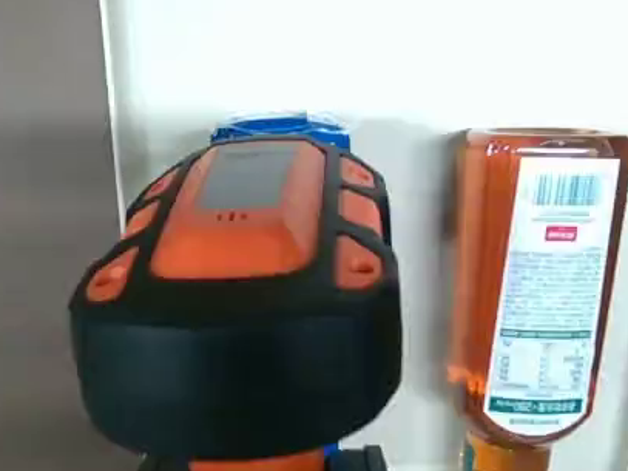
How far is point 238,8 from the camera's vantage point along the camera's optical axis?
0.902 feet

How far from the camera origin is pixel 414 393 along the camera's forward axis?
1.028 ft

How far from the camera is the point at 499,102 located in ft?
0.919

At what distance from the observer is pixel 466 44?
27.5 cm

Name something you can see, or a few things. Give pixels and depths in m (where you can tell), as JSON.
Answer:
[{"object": "blue Oreo cookies", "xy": [276, 128]}, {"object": "Oriental Leaf beverage", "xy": [539, 331], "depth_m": 0.240}]

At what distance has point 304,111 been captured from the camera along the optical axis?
283mm

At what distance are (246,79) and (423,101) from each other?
0.082 metres

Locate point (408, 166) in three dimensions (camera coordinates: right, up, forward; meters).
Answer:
(0.044, 0.032, 0.288)

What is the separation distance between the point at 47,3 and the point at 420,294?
0.222 metres

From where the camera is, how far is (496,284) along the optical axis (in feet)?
0.789

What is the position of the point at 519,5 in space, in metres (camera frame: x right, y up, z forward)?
(0.090, 0.100, 0.271)

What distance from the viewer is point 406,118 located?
0.928 feet

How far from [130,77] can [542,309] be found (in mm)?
209

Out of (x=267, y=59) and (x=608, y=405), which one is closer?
(x=267, y=59)

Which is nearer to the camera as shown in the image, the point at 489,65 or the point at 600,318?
the point at 600,318

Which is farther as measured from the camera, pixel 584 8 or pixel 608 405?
pixel 608 405

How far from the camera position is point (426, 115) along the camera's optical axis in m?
0.282

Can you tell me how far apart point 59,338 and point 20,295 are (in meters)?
0.030
